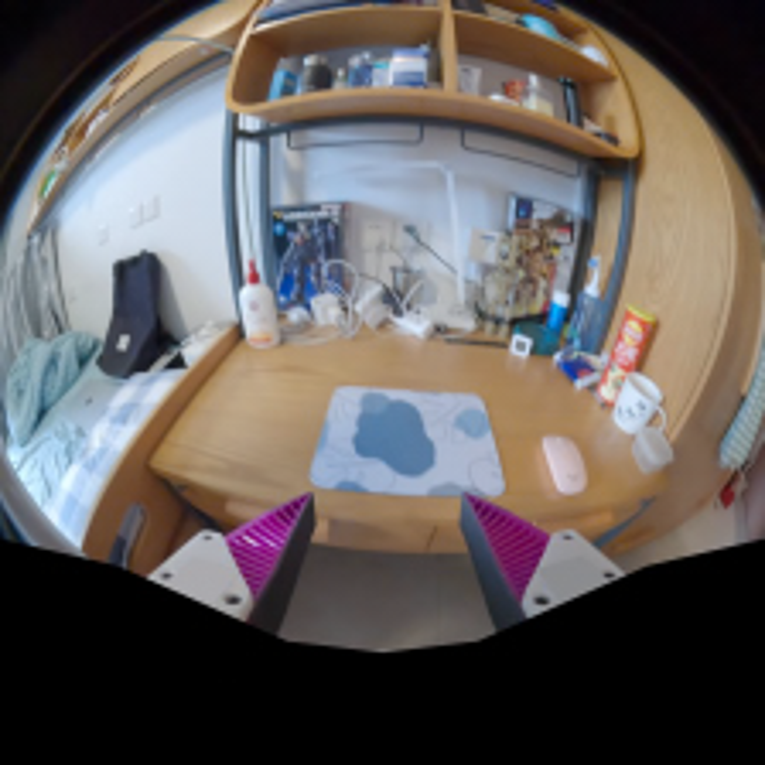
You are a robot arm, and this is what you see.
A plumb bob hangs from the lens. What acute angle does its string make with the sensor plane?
37°
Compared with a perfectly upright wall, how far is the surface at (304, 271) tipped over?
0°
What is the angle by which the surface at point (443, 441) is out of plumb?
88°
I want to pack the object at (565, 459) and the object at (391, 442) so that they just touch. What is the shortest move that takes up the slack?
7.4 cm
